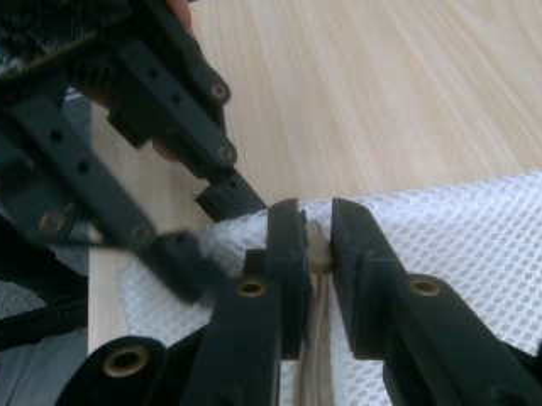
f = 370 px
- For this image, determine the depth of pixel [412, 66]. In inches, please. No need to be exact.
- About 7 in from the camera.
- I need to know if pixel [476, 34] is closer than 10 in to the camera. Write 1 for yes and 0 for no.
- 1
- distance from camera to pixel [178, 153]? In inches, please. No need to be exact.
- Approximately 6 in.
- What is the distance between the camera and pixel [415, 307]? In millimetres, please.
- Looks like 60 mm.
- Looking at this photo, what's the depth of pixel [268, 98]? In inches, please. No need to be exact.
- Close to 8 in.
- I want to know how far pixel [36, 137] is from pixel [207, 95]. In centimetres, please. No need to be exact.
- Looks like 6 cm.
